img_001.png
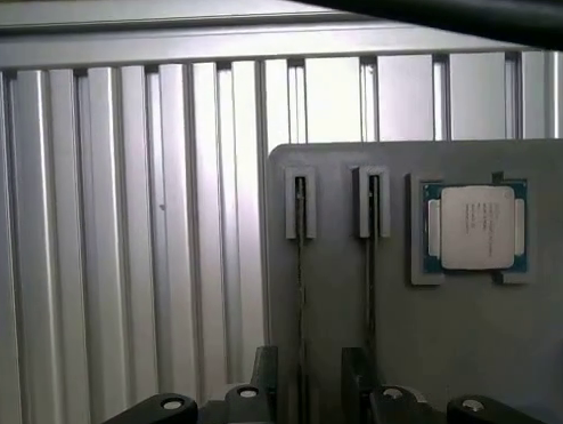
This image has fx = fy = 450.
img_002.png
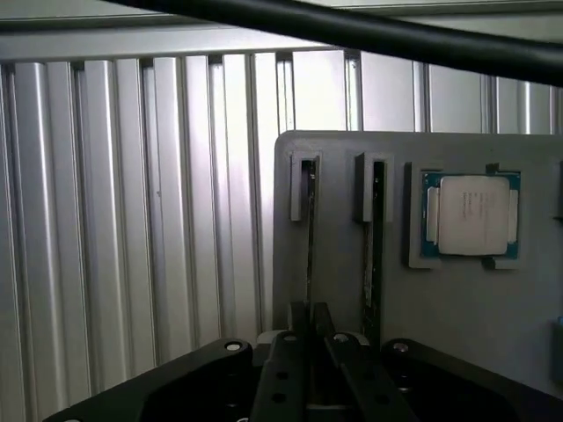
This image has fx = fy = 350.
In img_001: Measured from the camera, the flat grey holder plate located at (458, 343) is 24.0 cm away.
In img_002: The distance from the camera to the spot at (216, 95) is 19.8 cm.
